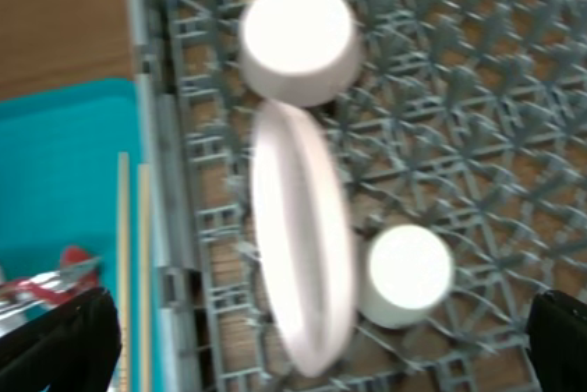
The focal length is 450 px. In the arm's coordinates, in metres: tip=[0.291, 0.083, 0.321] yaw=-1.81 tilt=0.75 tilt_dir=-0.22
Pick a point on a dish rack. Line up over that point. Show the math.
Dish rack: at (548, 126)
Going straight down, the gripper lands at: (328, 308)
Gap right in the picture ≈ 0.215 m
Gap up in the picture ≈ 0.169 m
Picture right, in the arm's axes = (cos(yaw), sin(yaw)) = (cos(-1.81), sin(-1.81)) = (-0.237, -0.972)
Picture up, in the arm's axes = (-sin(yaw), cos(yaw)) = (0.972, -0.237)
Move = gap right × picture right + gap up × picture up = 0.215 × (-0.237, -0.972) + 0.169 × (0.972, -0.237) = (0.113, -0.249) m
Target = tip + move = (0.291, 0.083) + (0.113, -0.249) = (0.404, -0.166) m
Distance to move = √(0.113² + (-0.249)²) = 0.273 m
Already lined up (within 0.02 m)? 0.273 ≥ 0.02, so no
